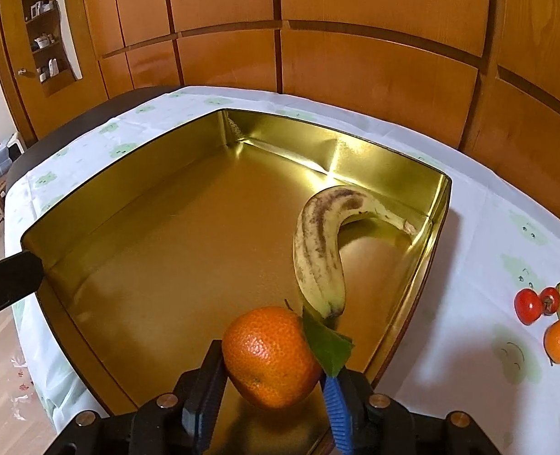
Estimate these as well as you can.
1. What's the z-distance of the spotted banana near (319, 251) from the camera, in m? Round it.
0.18 meters
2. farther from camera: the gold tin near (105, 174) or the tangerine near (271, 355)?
The gold tin
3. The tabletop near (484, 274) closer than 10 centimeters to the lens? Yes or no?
No
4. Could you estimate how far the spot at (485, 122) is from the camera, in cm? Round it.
32 centimeters
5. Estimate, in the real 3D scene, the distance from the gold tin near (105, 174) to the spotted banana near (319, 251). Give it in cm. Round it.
22 centimeters
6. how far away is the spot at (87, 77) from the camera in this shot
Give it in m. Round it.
1.75 meters
